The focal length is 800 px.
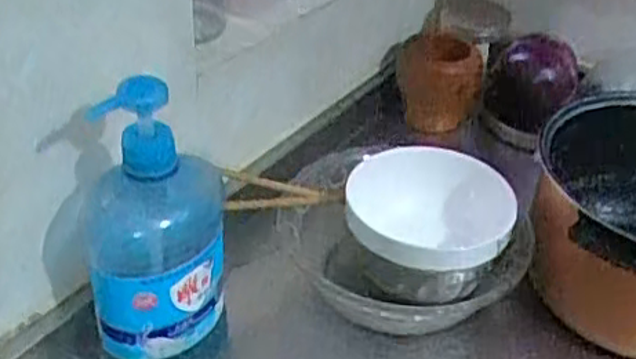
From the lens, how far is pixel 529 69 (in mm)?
1001

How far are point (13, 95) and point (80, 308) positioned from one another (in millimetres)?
183

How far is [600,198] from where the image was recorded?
2.597 feet

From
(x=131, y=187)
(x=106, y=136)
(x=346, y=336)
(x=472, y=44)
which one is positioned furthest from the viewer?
(x=472, y=44)

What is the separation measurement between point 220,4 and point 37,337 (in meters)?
0.353

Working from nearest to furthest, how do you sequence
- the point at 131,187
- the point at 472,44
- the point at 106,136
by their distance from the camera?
the point at 131,187, the point at 106,136, the point at 472,44

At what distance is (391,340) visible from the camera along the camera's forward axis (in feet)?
2.218

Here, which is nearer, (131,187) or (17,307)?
(131,187)

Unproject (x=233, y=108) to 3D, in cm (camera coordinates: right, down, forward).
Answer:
(-11.8, -9.9, 113.1)

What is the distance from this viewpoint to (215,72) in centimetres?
99.8

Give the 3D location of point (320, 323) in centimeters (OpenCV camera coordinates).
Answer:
(0.2, 12.4, 68.9)

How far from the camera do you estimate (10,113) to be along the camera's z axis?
560mm

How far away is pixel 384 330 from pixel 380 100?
317mm

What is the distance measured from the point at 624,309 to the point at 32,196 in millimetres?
463

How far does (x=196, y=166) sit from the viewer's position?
0.604m

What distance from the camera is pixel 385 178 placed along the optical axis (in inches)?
29.17

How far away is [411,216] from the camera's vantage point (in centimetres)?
76.3

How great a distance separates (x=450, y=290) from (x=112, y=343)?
271 millimetres

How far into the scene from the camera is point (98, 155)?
0.605m

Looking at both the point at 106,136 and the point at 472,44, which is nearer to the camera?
the point at 106,136

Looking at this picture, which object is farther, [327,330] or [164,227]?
[327,330]

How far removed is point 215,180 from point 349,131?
14.21 inches

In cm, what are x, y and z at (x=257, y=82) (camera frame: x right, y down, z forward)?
(-7.8, -12.5, 103.8)
